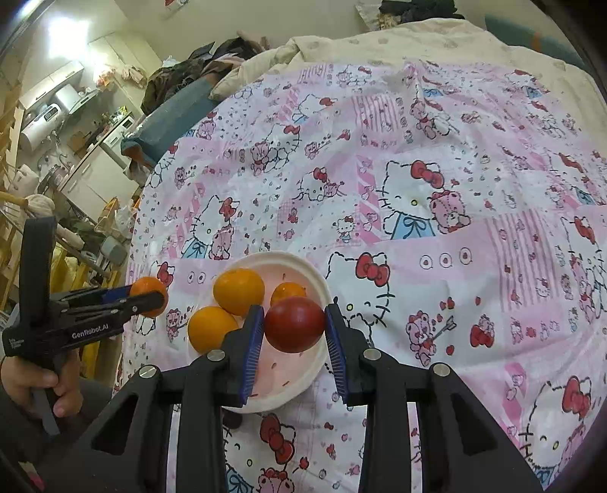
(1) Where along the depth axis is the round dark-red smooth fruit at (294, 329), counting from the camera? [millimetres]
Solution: The camera is separated from the round dark-red smooth fruit at (294, 329) by 107 millimetres.
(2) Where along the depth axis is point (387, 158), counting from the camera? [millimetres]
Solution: The camera is separated from point (387, 158) by 316 millimetres.
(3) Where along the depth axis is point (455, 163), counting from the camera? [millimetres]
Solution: The camera is separated from point (455, 163) by 249 millimetres.
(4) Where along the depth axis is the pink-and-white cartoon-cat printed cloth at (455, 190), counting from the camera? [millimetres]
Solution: The camera is separated from the pink-and-white cartoon-cat printed cloth at (455, 190) by 229 millimetres.
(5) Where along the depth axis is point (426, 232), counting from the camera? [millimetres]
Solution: The camera is separated from point (426, 232) by 231 millimetres.
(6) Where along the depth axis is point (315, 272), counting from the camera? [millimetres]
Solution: The camera is separated from point (315, 272) by 253 millimetres.
